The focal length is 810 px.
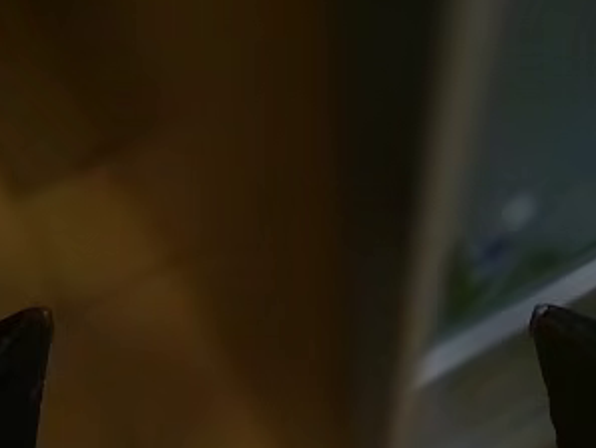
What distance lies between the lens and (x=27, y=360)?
9.6 centimetres

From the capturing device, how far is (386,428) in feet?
1.151

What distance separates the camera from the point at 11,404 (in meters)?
0.089

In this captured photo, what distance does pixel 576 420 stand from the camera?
10.0 centimetres

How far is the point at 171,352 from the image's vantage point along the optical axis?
2.397ft

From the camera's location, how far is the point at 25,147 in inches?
30.79

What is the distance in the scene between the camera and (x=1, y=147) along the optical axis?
0.770m

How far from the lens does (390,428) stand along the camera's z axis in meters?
0.352

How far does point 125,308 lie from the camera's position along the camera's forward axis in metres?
0.755
